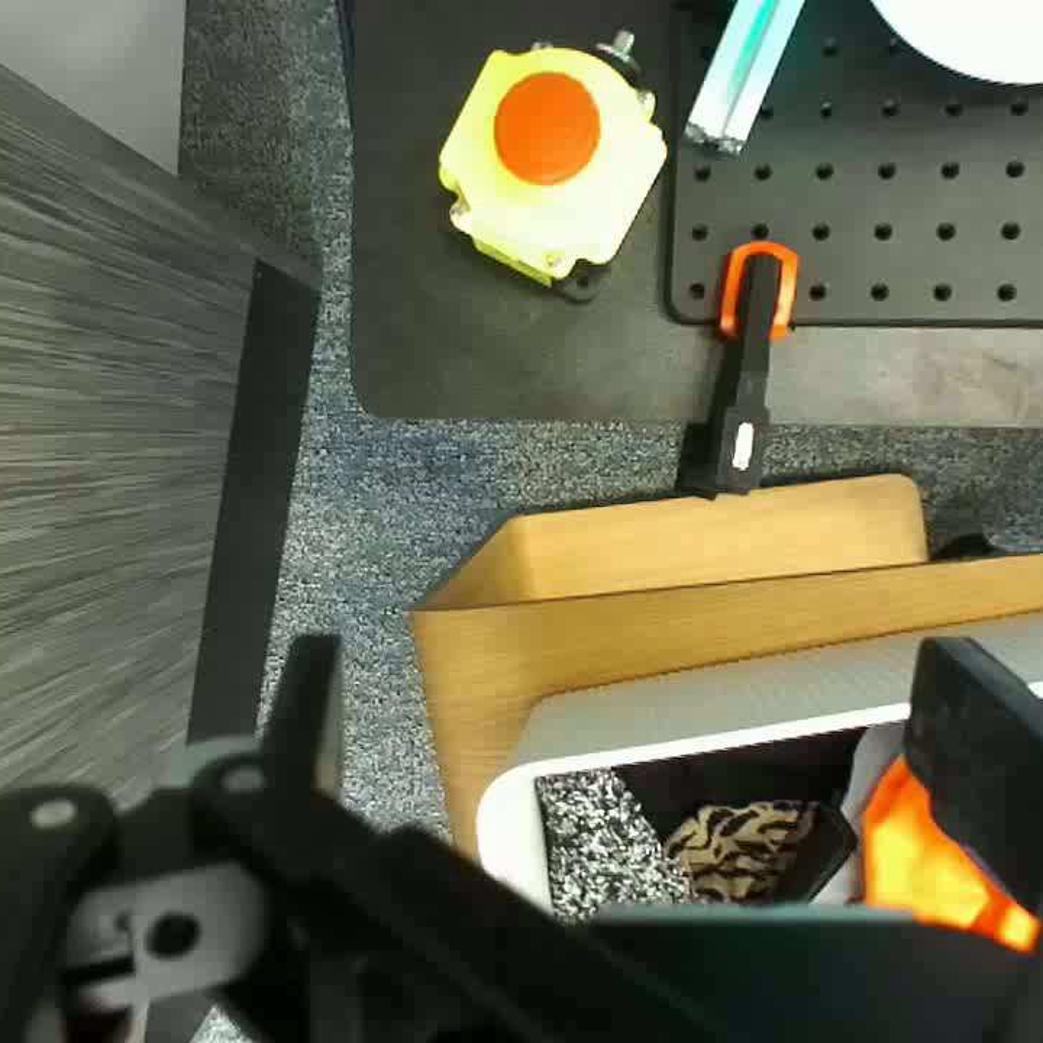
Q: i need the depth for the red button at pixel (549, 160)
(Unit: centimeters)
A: 45.5
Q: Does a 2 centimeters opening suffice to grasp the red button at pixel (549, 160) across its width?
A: no
